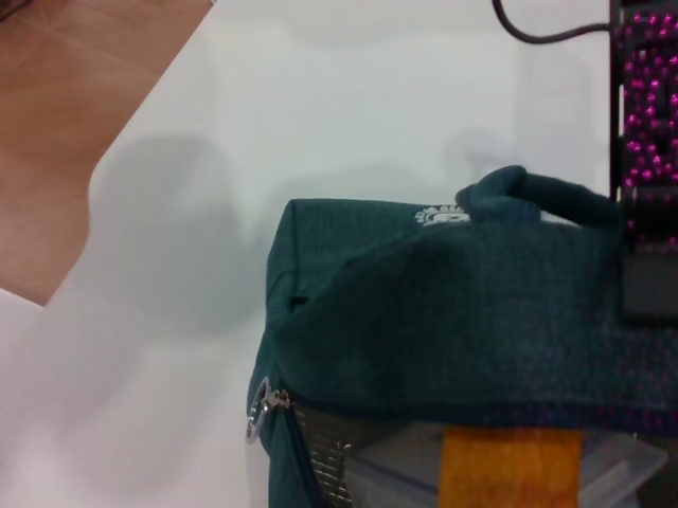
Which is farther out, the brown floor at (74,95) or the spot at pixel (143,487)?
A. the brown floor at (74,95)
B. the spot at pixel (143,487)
A. the brown floor at (74,95)
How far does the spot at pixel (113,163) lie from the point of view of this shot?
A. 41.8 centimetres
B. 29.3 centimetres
A. 41.8 centimetres
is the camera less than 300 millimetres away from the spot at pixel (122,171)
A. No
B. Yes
A. No
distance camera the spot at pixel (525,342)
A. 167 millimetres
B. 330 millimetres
A. 167 millimetres
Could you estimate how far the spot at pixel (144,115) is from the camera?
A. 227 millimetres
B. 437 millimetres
B. 437 millimetres
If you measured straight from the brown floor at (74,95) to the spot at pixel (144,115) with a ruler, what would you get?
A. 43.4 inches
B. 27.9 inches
A. 43.4 inches
